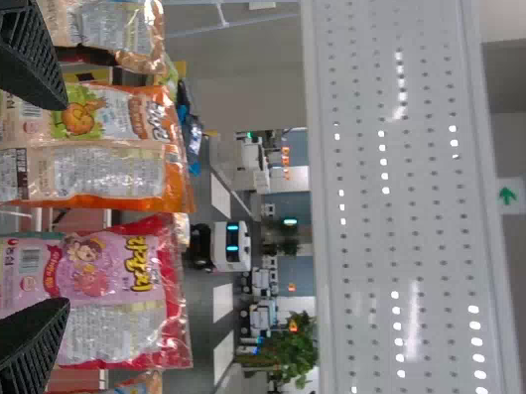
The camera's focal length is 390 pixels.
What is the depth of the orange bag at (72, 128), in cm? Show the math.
Physical span ≈ 13.4 cm
Edges: (68, 85), (82, 207)
Span in the image = √((82 − 68)² + (207 − 85)²) = 123 px
Depth = focal length × physical span ÷ span in the image = 390 × 13.4 ÷ 123 = 42.5 cm
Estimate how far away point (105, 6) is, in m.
0.452
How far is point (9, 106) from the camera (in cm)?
38.9
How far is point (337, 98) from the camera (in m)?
0.442
